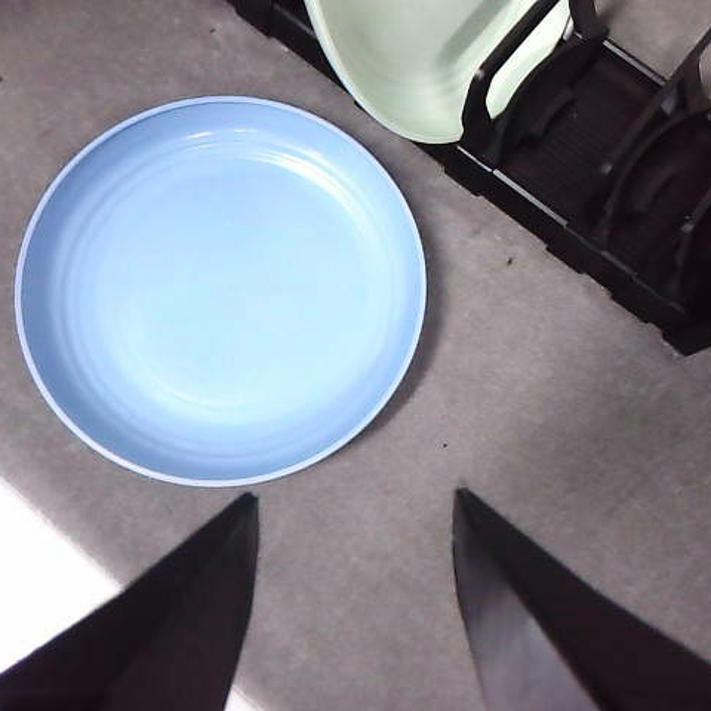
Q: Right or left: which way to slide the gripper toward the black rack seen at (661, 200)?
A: right
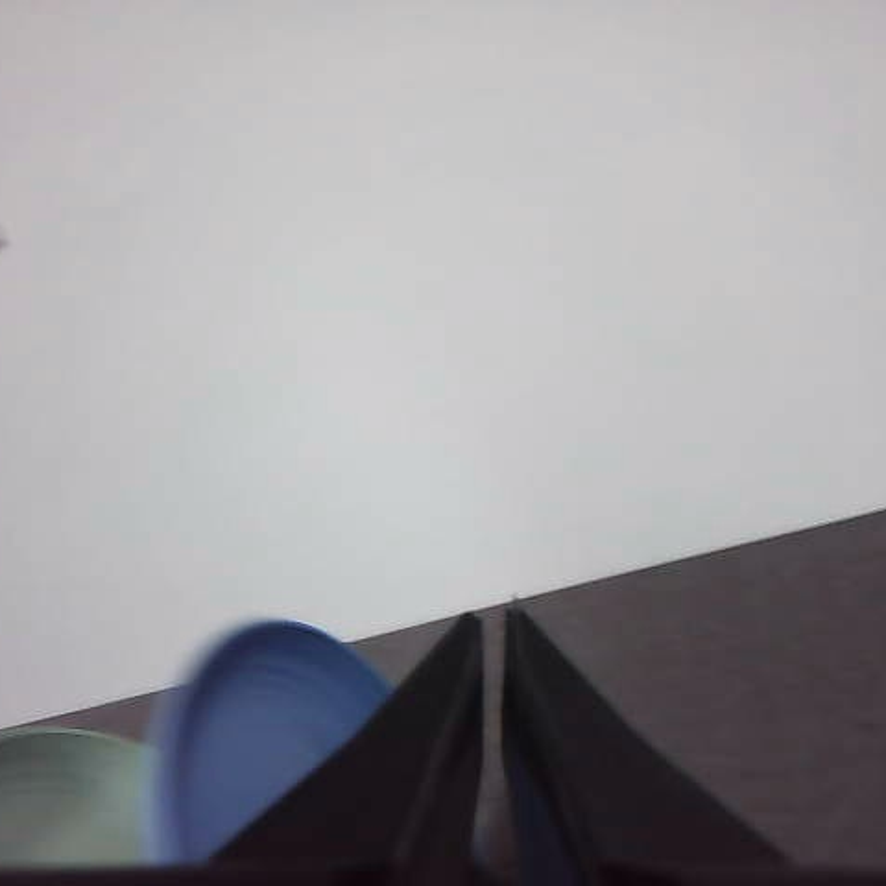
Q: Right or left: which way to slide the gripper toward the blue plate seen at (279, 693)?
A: left
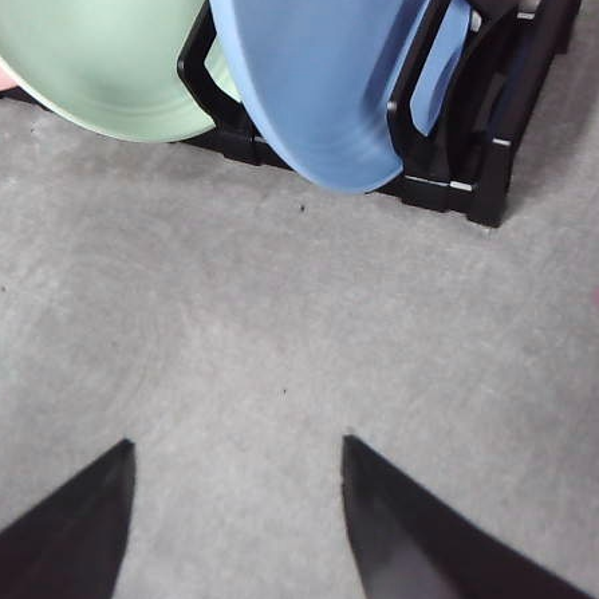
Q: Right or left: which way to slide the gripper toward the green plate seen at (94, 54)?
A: left
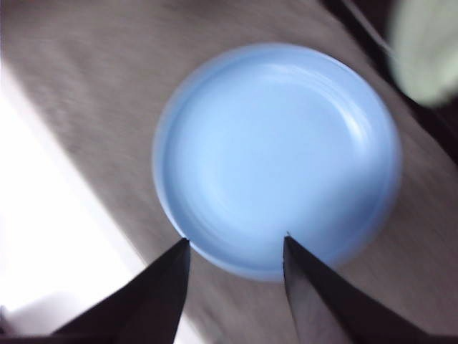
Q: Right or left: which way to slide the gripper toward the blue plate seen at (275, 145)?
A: right
